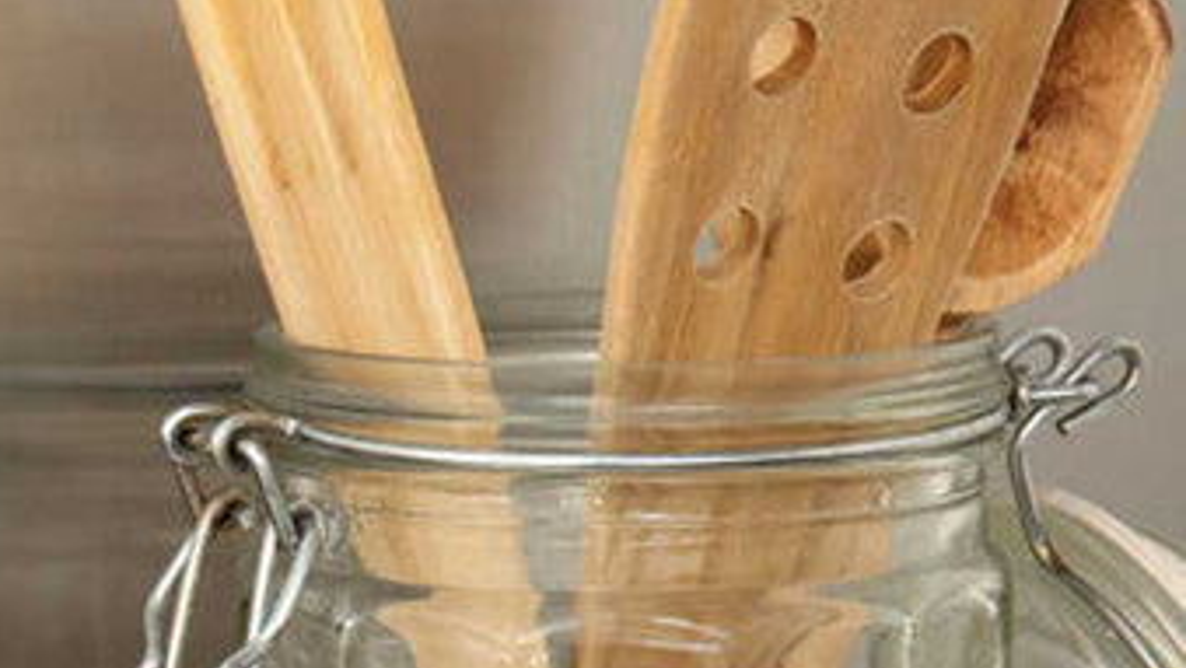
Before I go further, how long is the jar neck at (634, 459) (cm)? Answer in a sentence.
A ruler laid along the jar neck at (634, 459) would read about 10.5cm.
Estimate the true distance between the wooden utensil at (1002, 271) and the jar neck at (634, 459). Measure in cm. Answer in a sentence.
In the real scene, the wooden utensil at (1002, 271) and the jar neck at (634, 459) are separated by 7.1cm, point to point.
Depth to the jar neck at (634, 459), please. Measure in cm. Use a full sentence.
The camera's distance to the jar neck at (634, 459) comes out to 85.8cm.
